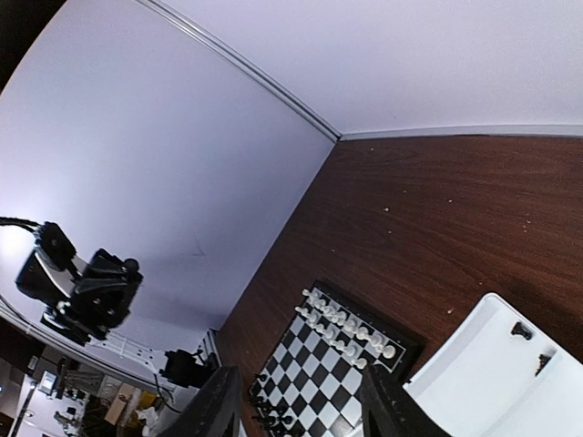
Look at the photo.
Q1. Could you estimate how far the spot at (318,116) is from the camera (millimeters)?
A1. 894mm

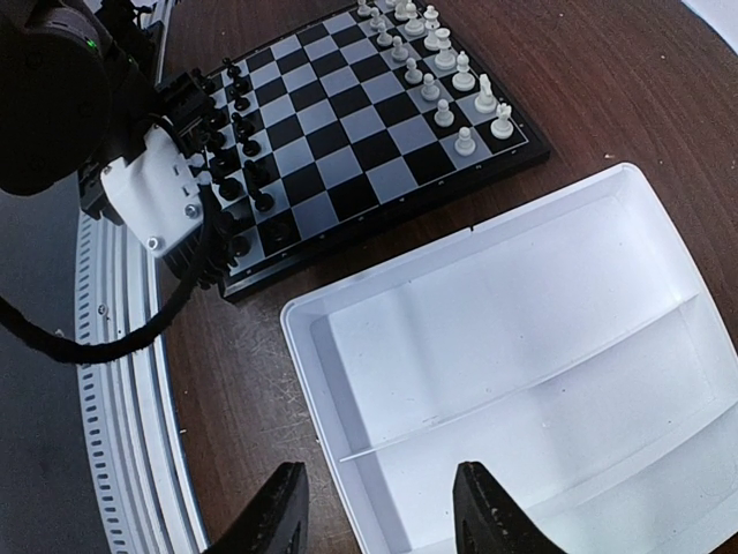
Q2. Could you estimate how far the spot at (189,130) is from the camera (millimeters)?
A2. 197mm

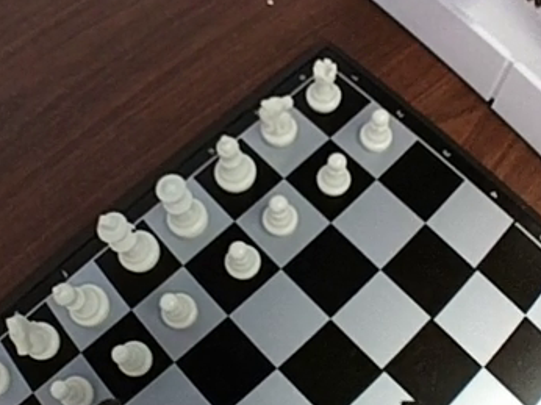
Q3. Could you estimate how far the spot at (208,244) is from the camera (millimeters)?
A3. 240mm

